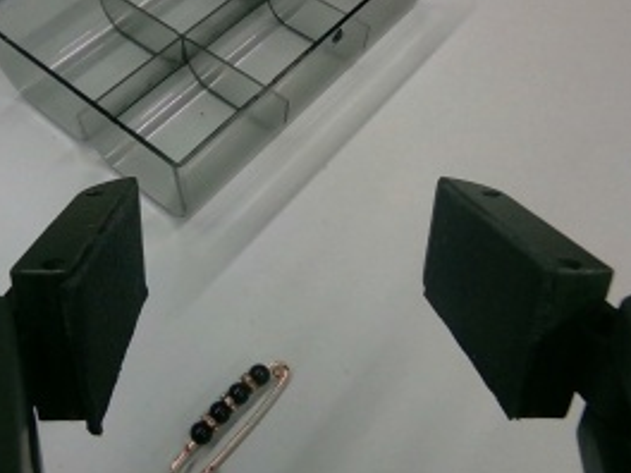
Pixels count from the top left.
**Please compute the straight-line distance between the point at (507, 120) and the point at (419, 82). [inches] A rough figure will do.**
It's about 2 inches.

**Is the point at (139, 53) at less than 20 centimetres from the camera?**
no

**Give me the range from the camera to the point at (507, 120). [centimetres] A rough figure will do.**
The depth is 26 centimetres.

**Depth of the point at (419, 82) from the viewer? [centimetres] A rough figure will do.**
About 26 centimetres.

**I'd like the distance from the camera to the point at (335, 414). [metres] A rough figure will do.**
0.18 metres.

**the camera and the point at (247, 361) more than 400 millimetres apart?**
no

